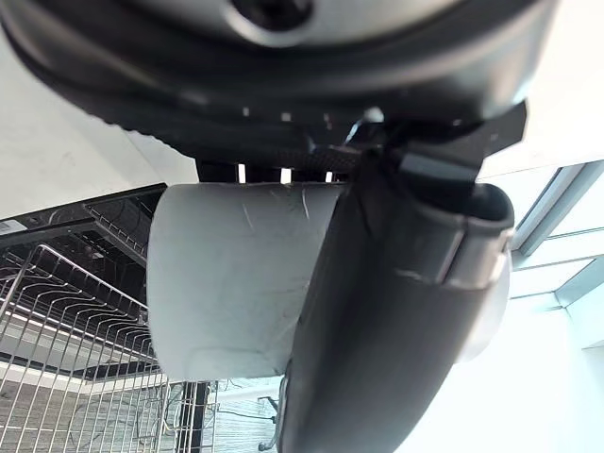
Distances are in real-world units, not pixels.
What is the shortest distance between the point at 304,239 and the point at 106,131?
0.152 meters

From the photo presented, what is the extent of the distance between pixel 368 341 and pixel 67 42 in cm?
6.9

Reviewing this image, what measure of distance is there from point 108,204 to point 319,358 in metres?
0.240

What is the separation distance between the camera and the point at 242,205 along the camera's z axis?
9.1cm

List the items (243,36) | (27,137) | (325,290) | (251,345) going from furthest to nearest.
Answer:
(27,137), (251,345), (325,290), (243,36)

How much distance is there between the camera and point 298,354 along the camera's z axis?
71mm

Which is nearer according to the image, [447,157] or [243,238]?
[447,157]

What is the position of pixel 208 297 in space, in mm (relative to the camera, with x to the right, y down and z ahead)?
(-32, 18, 85)

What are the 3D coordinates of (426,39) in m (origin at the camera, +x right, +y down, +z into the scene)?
(0.016, -0.028, 0.041)

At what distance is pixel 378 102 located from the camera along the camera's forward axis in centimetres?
4.9

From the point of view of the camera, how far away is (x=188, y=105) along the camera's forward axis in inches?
1.92

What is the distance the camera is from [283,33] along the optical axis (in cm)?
4.1

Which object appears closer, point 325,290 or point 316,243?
point 325,290

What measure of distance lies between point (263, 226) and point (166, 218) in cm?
2.9

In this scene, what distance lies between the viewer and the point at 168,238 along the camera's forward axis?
85mm

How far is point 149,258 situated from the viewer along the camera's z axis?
0.274ft

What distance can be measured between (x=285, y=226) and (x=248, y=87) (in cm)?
4.8

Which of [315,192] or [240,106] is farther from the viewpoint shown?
[315,192]

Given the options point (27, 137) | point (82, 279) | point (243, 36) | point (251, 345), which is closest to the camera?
point (243, 36)

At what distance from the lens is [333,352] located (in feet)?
0.197

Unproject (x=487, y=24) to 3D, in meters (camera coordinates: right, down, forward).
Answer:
(0.023, -0.029, 0.038)

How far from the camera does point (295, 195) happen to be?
0.092 m

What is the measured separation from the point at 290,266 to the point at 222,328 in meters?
0.027
